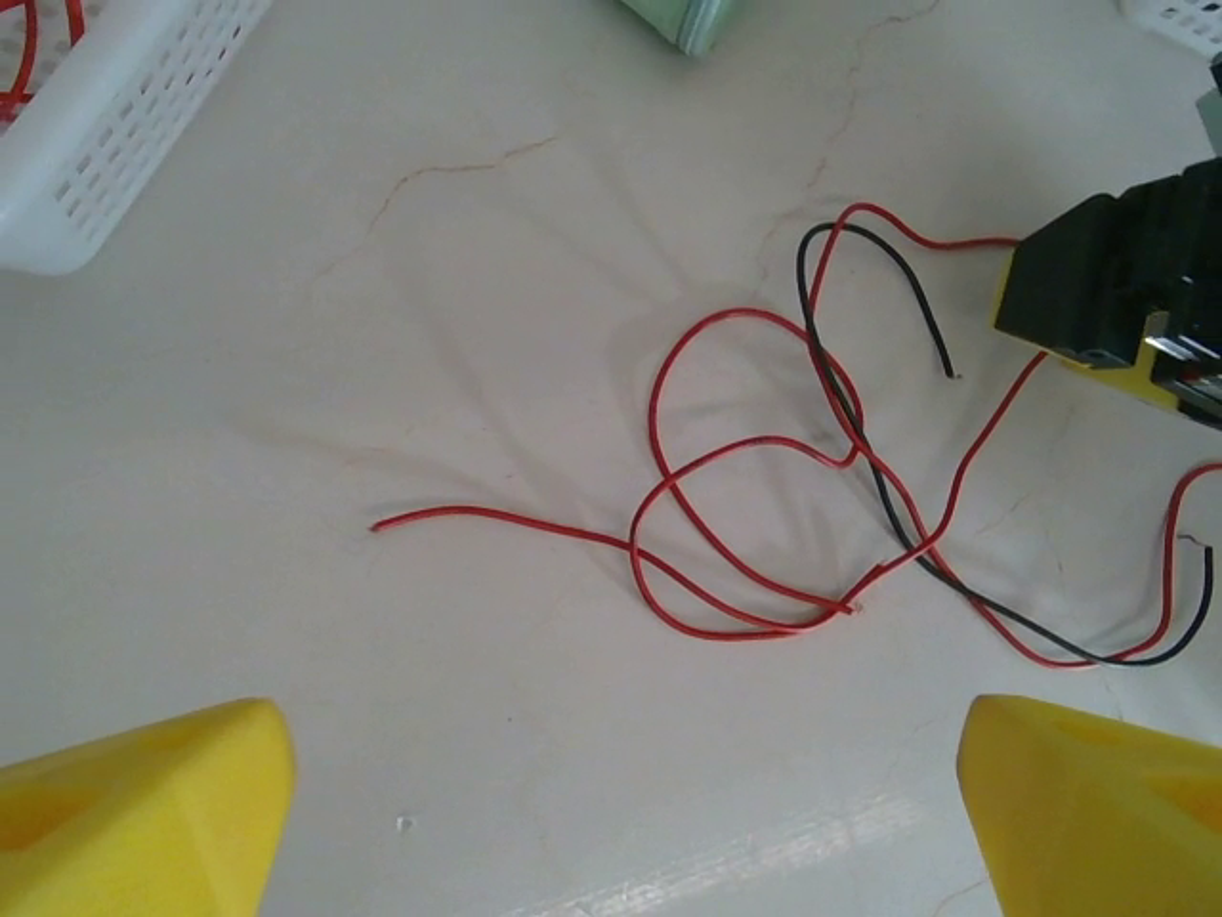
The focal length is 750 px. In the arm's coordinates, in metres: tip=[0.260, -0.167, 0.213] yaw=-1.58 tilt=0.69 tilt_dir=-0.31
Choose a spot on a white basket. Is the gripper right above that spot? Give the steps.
White basket: at (58, 205)
Spot straight below the gripper: (500, 654)
Offset right in the image: about -0.137 m
Offset up in the image: about 0.134 m
Image right, in the arm's axes = (cos(yaw), sin(yaw)) = (cos(-1.58), sin(-1.58)) = (-0.009, -1.000)
Image up, in the arm's axes = (-sin(yaw), cos(yaw)) = (1.000, -0.009)
Move = offset right * image right + offset up * image up = -0.137 * (-0.009, -1.000) + 0.134 * (1.000, -0.009) = (0.135, 0.136) m
Target = tip + move = (0.260, -0.167) + (0.135, 0.136) = (0.395, -0.031) m
Distance to move = sqrt(0.135^2 + 0.136^2) = 0.192 m
Lined up (within 0.02 m)? 0.192 >= 0.02, so no
